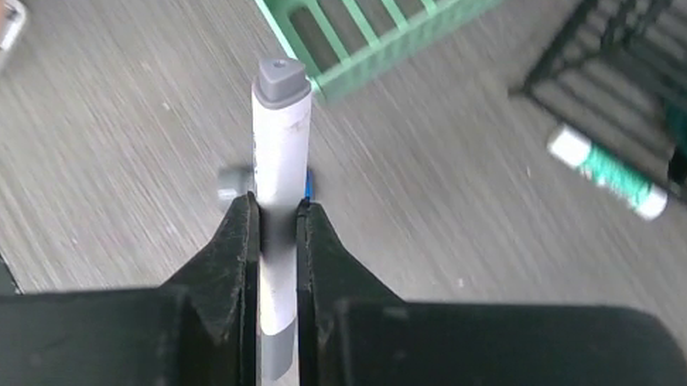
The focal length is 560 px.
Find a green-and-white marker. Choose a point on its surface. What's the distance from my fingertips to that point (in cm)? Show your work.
Where the fingertips would meet: pixel (284, 214), depth: about 14.9 cm
Green-and-white marker: pixel (607, 173), depth: about 36.3 cm
Forward = object depth - fingertip depth = 36.3 - 14.9 = 21.4 cm
Right of the fingertips: about 20.9 cm
Down from the fingertips: about -0.1 cm
Straight-line distance = sqrt(forward^2 + right^2 + down^2) = sqrt(21.4^2 + 20.9^2 + (-0.1)^2) = 29.9 cm
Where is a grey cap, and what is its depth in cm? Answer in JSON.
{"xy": [282, 81], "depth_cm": 12.3}
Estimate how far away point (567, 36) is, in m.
0.378
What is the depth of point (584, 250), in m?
0.381
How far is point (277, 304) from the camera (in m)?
0.160
